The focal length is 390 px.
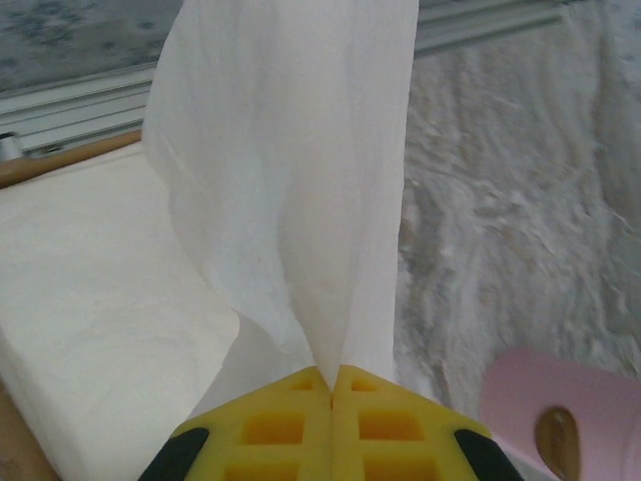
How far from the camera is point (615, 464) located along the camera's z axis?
266 mm

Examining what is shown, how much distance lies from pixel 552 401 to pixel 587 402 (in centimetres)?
2.6

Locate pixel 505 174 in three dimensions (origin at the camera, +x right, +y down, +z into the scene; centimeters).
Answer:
(18.7, -6.9, 40.7)

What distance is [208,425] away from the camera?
0.064 meters

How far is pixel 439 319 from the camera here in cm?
37.1

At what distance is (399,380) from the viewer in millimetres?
353

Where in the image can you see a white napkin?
(291, 180)

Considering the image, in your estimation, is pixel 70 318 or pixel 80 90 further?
pixel 80 90

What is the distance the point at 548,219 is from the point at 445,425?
43.3cm

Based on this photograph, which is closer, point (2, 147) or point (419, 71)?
point (2, 147)

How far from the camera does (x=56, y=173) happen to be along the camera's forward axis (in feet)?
0.801

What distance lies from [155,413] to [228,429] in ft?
0.777

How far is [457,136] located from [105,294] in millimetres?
333

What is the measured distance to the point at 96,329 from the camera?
0.250 meters

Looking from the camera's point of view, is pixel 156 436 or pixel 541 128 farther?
pixel 541 128

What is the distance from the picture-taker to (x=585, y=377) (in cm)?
32.4

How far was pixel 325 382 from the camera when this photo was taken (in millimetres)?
80

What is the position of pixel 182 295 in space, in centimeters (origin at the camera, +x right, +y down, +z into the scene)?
(-9.8, 3.7, 27.0)
